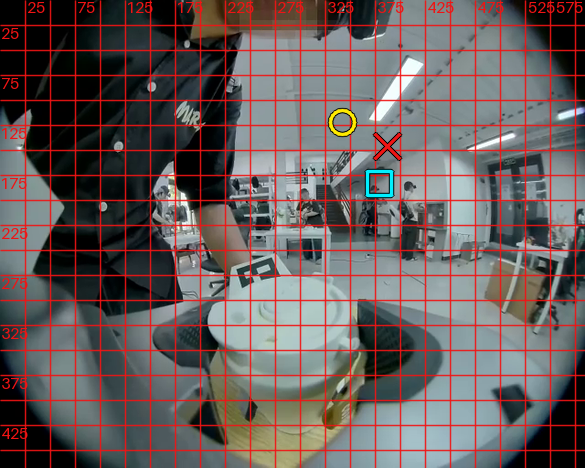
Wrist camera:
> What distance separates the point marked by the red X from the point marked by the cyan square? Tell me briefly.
Somewhere around 1.82 meters.
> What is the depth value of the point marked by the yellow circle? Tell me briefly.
It's 2.39 meters away.
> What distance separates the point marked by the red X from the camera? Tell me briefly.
Looks like 2.98 meters.
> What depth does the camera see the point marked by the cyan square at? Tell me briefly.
Roughly 4.56 meters.
